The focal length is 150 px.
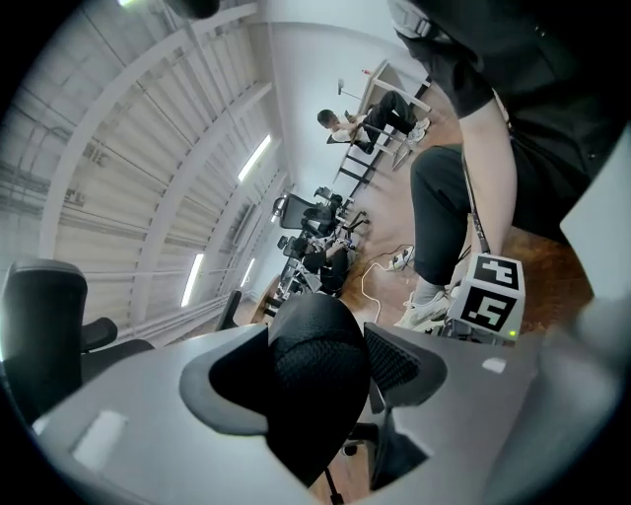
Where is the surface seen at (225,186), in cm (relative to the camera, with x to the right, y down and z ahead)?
(-205.2, -148.5, 295.6)

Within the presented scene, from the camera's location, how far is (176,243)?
226.7 cm

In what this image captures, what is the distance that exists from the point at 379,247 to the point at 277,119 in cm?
428.5

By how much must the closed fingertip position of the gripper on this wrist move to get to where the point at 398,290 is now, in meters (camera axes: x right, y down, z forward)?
(0.452, 0.161, 0.628)

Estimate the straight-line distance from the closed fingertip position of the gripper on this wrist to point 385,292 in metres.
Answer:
0.878

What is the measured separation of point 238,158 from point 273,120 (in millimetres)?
1499

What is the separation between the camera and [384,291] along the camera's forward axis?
87.5 centimetres

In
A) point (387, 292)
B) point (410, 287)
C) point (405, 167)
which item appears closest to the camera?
point (410, 287)

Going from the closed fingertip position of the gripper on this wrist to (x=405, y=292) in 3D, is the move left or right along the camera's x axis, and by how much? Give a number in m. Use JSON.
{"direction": "right", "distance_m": 0.456}

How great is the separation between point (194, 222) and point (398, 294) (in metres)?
3.545

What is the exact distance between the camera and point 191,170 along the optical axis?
71.40 inches

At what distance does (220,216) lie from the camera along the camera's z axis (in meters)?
3.280

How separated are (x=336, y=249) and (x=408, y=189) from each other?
979 millimetres

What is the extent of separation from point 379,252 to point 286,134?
4258mm

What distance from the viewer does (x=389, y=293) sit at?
803 millimetres

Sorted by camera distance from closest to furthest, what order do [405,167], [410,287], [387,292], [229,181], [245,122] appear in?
[410,287], [387,292], [405,167], [245,122], [229,181]

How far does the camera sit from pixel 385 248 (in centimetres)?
111.8

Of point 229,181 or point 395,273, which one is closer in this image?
point 395,273

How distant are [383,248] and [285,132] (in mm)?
4252

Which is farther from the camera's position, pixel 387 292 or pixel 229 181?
pixel 229 181

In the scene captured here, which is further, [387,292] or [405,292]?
[387,292]

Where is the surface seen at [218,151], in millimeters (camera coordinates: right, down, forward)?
(-1851, -1928, 2241)

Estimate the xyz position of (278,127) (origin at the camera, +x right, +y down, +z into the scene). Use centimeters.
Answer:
(-102.3, -350.4, 342.4)

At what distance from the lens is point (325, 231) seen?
1.891 m

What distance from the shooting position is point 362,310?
1.019m

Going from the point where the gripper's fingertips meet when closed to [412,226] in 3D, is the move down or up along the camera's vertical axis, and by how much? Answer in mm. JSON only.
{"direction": "up", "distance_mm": 219}

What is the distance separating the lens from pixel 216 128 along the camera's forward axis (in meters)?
1.827
